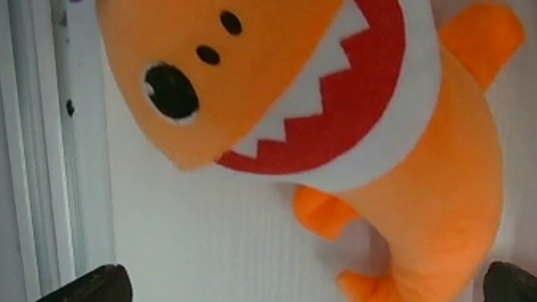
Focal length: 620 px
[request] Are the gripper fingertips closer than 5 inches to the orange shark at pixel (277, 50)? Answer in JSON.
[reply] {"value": true}
